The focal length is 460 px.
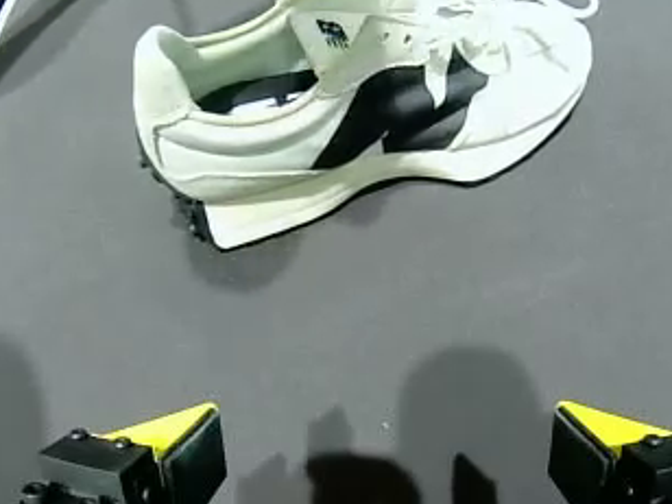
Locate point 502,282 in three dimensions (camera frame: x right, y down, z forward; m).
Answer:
(0.092, 0.017, 0.244)

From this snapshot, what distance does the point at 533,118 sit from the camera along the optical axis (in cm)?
25.1

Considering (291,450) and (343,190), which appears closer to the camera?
(291,450)

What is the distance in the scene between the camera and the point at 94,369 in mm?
250

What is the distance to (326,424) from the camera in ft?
0.73

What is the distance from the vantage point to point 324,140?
220mm

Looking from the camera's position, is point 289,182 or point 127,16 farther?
point 127,16

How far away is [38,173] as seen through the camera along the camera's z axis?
327 millimetres

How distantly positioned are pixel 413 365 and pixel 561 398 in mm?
81

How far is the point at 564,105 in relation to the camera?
0.26 m

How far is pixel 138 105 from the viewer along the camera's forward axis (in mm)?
199

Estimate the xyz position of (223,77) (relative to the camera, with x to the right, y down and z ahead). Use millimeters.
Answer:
(-67, -100, 250)

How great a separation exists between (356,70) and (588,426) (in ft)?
0.57

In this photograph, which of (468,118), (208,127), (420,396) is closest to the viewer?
(208,127)

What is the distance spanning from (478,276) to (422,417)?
8.4cm

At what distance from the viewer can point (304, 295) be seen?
25.5 cm

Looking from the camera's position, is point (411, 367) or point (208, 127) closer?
point (208, 127)

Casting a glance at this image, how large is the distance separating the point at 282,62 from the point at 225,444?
0.706 ft

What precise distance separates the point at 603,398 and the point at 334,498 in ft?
0.49

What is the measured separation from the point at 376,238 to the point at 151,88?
0.15m

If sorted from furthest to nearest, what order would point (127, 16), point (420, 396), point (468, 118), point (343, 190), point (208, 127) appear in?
point (127, 16), point (343, 190), point (468, 118), point (420, 396), point (208, 127)

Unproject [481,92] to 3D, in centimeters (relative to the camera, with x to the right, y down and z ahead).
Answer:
(7.9, -8.9, 23.8)

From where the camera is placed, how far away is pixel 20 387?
24.9 cm
